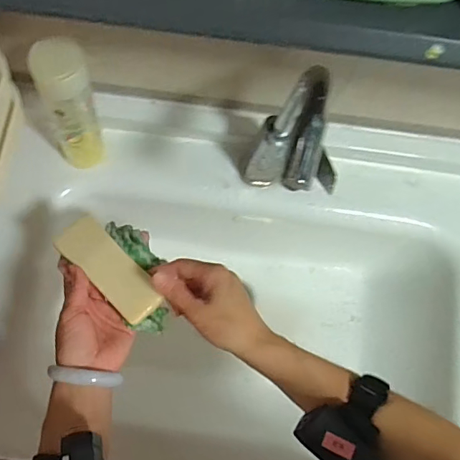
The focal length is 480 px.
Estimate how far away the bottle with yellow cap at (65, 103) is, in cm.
58.9
